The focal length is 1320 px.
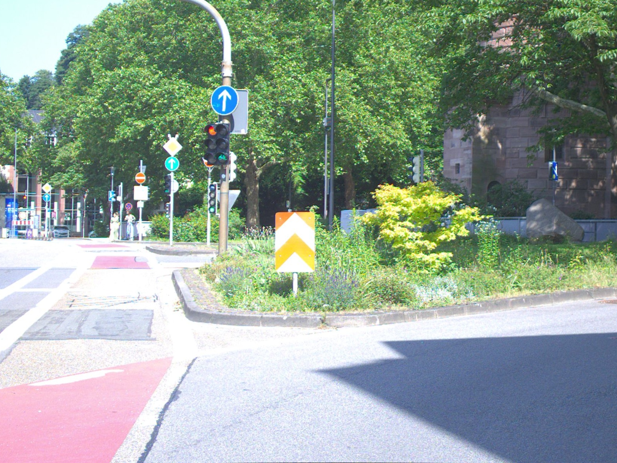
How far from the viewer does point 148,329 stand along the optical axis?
15886mm

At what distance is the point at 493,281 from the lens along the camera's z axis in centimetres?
1877

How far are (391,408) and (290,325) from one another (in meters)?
6.57

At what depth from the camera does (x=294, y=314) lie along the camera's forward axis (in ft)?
53.3

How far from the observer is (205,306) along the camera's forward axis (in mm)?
17397

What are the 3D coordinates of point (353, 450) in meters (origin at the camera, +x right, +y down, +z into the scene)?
(0.28, 1.36, 8.29)

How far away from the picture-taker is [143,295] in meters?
21.8

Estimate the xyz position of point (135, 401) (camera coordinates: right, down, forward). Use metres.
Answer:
(-1.34, 1.30, 10.24)

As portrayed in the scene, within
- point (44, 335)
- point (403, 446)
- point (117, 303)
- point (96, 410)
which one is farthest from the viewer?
point (117, 303)

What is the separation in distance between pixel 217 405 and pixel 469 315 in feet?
26.1

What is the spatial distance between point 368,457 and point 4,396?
3673 millimetres

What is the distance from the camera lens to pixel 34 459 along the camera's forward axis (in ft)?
26.3

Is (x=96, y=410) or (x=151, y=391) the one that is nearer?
(x=96, y=410)

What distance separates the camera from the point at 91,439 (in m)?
8.69

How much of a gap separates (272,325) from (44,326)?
2787 millimetres

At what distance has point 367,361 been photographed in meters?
12.6

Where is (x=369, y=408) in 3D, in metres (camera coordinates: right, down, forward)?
(0.45, 1.31, 9.85)

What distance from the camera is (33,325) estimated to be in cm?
1633

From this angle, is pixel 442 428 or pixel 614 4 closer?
pixel 442 428

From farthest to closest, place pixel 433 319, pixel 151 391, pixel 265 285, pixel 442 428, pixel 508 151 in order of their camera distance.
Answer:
1. pixel 508 151
2. pixel 265 285
3. pixel 433 319
4. pixel 151 391
5. pixel 442 428

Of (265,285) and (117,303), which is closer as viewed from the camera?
(265,285)

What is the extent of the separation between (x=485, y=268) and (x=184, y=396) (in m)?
12.3

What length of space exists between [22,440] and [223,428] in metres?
1.35
